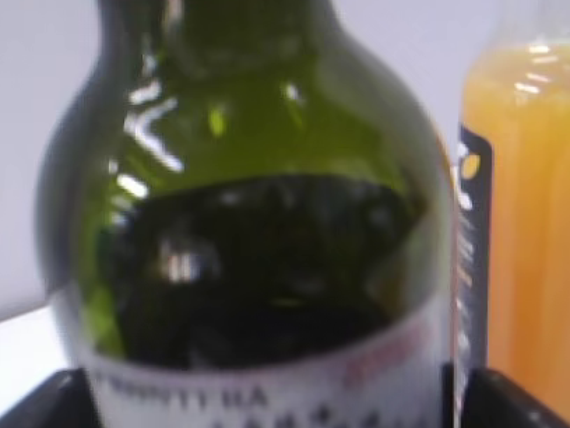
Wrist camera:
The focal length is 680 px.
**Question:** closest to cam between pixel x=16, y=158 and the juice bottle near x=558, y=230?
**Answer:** The juice bottle near x=558, y=230

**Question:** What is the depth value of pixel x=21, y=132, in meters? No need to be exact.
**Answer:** 0.32 m

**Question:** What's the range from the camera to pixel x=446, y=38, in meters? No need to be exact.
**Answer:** 0.42 m

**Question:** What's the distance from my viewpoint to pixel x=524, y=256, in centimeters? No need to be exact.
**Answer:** 19 cm

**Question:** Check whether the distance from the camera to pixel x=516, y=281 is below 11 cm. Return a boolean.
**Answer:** False

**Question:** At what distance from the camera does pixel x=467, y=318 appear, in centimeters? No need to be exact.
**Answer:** 21 cm

